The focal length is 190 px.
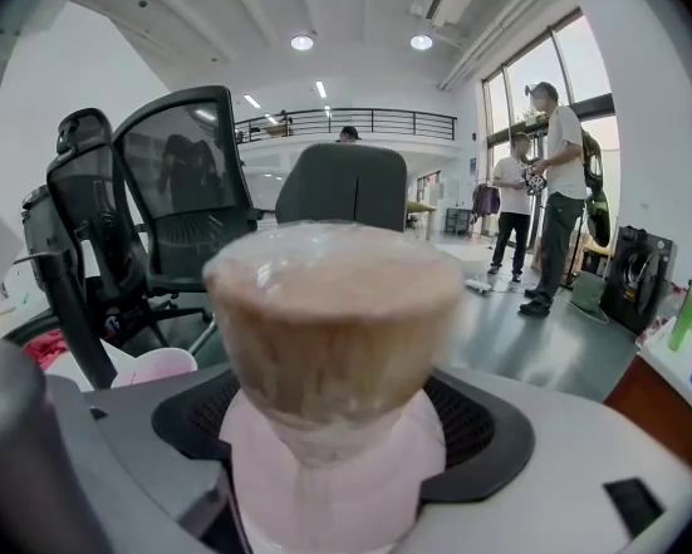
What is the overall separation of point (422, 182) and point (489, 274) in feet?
12.091

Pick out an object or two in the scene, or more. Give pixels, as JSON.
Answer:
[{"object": "small pink bottle", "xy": [330, 464]}, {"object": "brownish cap", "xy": [330, 314]}]

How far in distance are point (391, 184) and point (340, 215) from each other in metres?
0.166

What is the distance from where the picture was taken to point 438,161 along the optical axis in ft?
12.603

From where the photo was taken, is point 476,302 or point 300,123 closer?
point 476,302

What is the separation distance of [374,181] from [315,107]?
4812mm

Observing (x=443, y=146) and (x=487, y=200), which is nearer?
(x=487, y=200)

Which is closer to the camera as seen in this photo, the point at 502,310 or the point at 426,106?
the point at 502,310

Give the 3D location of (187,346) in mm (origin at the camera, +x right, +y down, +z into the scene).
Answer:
(-830, 373, 796)

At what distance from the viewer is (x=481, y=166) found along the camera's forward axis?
120.65 inches

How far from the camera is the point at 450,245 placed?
109.26 inches

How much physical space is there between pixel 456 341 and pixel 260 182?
51.22 inches

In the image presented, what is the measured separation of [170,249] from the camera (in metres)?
0.494

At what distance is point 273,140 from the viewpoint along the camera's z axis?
360.6cm

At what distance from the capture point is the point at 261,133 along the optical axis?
365.8cm

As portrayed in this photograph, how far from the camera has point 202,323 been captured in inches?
38.43

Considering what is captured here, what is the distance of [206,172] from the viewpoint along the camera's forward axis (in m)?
0.402

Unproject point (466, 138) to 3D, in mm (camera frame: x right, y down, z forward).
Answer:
(2650, -2981, 3156)
